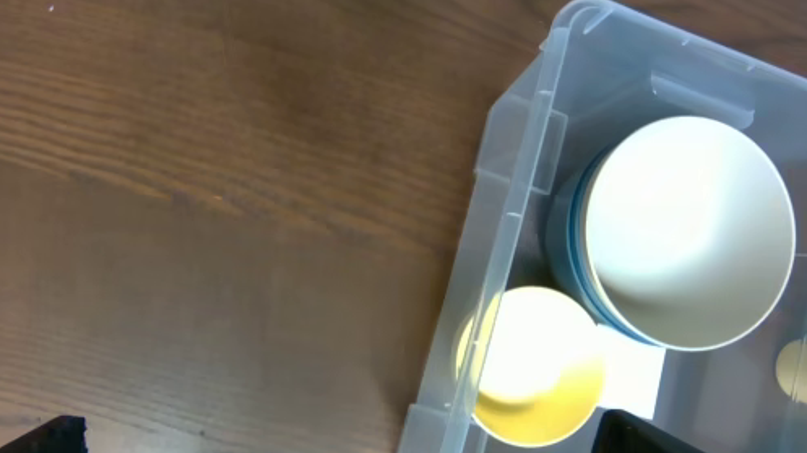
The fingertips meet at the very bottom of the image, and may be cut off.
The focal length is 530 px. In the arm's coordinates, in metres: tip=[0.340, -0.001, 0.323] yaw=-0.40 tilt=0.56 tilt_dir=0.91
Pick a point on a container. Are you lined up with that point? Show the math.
Container: at (621, 73)
Spot straight below the gripper: (257, 328)
Offset right in the picture ~ 0.259 m
Offset up in the picture ~ 0.193 m
Picture right, in the arm's axes = (cos(yaw), sin(yaw)) = (cos(-0.40), sin(-0.40)) = (0.921, -0.389)
Picture up, in the arm's axes = (-sin(yaw), cos(yaw)) = (0.389, 0.921)
Move = offset right * picture right + offset up * picture up = 0.259 * (0.921, -0.389) + 0.193 * (0.389, 0.921) = (0.314, 0.077) m
Goal = tip + move = (0.340, -0.001) + (0.314, 0.077) = (0.654, 0.076) m
Distance to move = sqrt(0.314**2 + 0.077**2) = 0.323 m
Lined up (within 0.02 m)? 0.323 >= 0.02, so no
